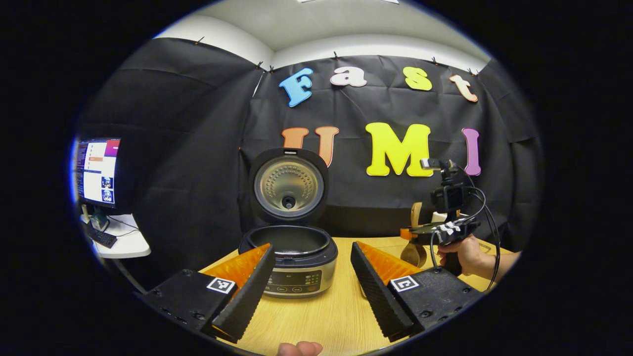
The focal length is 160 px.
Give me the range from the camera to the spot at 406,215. around 63.3 cm
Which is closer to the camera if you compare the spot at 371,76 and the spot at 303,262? the spot at 303,262
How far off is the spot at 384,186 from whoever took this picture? around 67.0 cm
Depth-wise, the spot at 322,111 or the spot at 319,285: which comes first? the spot at 319,285
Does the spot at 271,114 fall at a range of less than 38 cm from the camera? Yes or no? no
